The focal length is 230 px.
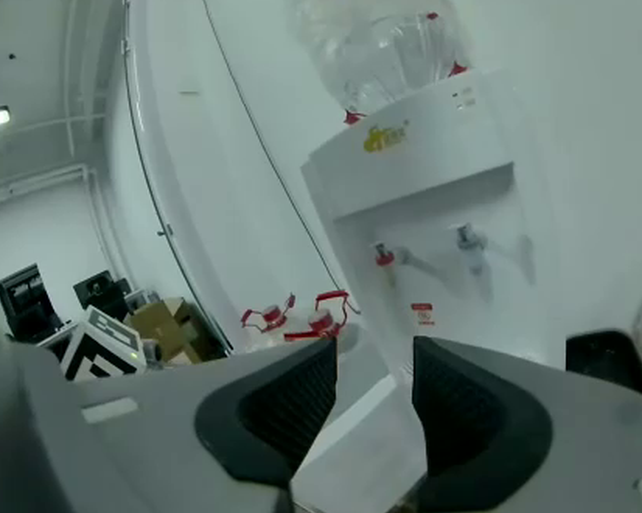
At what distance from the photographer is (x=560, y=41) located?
175 mm

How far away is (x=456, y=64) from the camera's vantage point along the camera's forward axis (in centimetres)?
23.7

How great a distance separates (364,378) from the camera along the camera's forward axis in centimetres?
53.0

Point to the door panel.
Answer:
(361,453)

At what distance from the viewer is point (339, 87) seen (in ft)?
1.050

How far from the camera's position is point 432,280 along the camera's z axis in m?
0.310

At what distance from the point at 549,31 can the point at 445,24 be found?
258mm

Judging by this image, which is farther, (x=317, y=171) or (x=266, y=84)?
(x=266, y=84)

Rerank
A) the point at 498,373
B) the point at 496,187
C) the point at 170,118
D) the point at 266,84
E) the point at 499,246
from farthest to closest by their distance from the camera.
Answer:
1. the point at 170,118
2. the point at 266,84
3. the point at 499,246
4. the point at 496,187
5. the point at 498,373

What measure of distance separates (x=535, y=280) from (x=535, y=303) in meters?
0.040

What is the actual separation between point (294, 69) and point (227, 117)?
364 millimetres

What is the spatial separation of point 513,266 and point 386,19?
365mm

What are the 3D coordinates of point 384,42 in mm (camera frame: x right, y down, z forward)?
(72, -288, 231)

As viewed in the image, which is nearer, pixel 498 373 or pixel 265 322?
pixel 498 373

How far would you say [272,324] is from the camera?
795 millimetres

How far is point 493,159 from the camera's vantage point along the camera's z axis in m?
0.172

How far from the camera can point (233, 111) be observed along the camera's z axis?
29.78 inches

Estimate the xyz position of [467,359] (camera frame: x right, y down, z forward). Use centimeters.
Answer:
(5.2, 4.1, 7.4)
